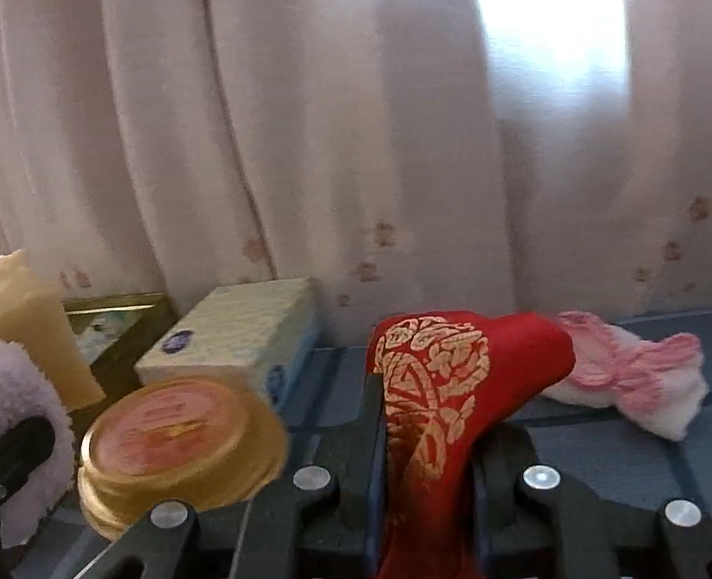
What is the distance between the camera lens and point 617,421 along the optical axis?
0.224 meters

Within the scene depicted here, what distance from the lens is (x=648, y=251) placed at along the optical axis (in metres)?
0.288

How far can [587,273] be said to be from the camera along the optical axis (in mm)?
313

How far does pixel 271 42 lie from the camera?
0.288 metres

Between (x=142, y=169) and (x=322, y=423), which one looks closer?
(x=322, y=423)

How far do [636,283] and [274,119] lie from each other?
11.56 inches

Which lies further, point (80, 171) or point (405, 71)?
point (80, 171)

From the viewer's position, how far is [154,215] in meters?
0.362

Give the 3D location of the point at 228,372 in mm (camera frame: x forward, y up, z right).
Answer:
(270, -49, -77)

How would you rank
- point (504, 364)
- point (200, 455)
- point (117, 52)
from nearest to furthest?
point (504, 364) → point (200, 455) → point (117, 52)

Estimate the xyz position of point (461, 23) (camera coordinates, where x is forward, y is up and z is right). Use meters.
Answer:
(0.246, 0.161, 0.061)

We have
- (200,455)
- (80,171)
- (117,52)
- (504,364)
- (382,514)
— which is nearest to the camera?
(382,514)

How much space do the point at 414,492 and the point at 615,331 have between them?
0.634 ft

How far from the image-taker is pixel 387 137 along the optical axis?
293 millimetres

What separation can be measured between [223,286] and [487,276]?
216 mm

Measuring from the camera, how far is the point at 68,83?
0.315 metres

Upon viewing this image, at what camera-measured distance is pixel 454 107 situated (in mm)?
271

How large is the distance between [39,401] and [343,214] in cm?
24.3

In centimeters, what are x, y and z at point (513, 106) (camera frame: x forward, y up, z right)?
(27.3, 11.8, 10.0)

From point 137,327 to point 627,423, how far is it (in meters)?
0.357

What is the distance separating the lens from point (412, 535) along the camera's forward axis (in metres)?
0.087

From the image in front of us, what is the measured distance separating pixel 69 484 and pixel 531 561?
17.8cm

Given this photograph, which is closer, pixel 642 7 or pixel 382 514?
pixel 382 514
